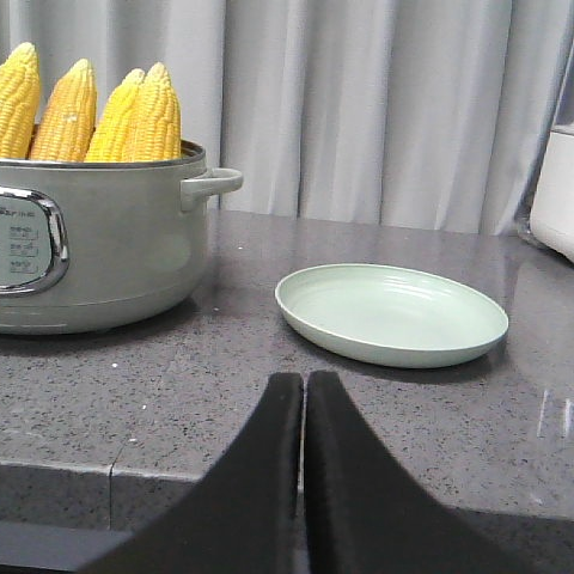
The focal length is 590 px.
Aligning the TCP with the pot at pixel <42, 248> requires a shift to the left.
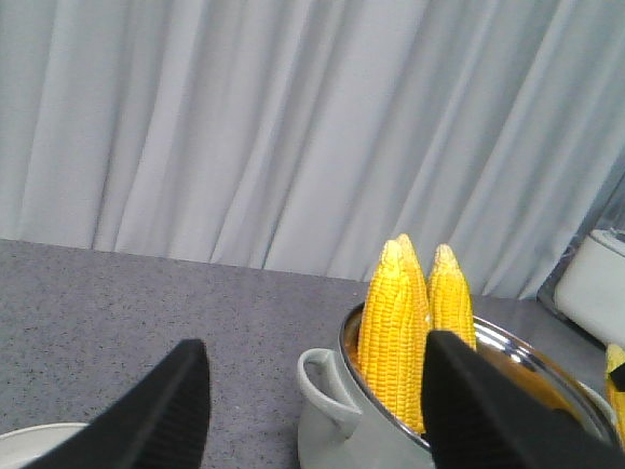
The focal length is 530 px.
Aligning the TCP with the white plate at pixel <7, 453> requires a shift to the left.
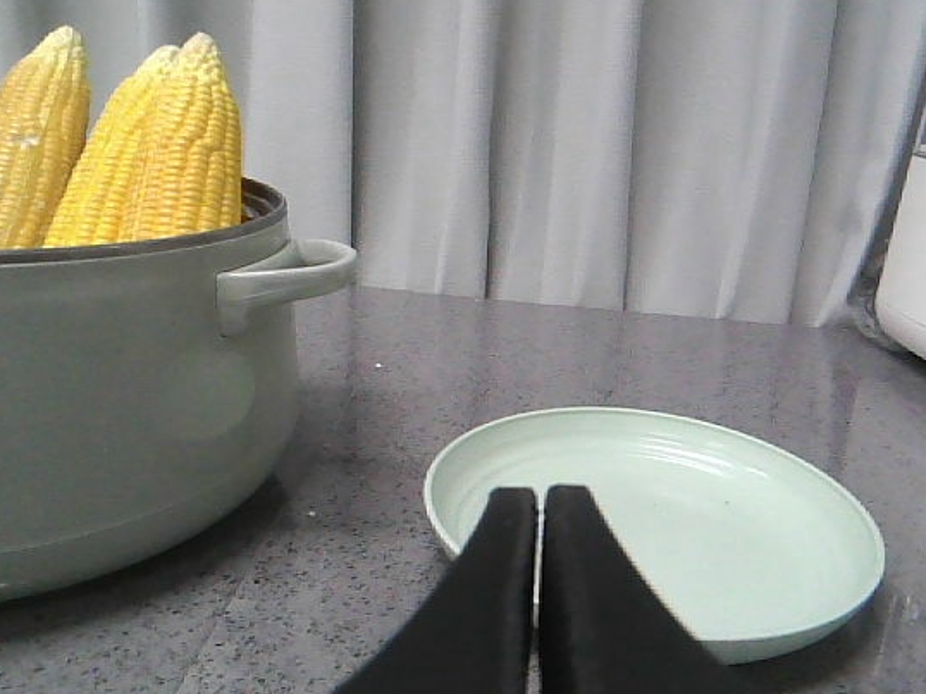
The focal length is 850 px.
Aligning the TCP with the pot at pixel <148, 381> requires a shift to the left.
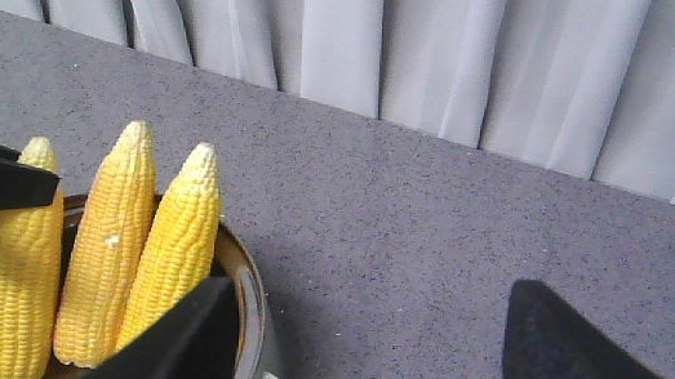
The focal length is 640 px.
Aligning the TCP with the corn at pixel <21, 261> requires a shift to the left.
